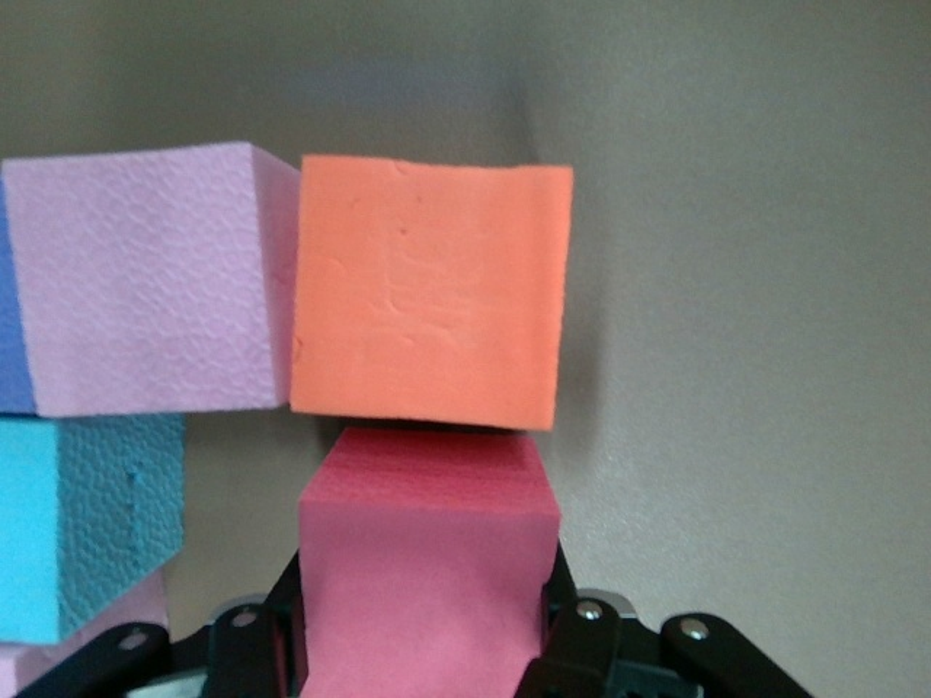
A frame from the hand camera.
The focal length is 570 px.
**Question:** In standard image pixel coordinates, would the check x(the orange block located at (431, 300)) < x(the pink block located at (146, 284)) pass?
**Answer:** no

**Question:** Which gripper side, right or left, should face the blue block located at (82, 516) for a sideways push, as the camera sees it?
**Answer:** left

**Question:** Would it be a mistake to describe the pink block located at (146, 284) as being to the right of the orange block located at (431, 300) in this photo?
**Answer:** yes

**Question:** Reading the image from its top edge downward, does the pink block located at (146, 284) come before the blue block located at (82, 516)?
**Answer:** yes

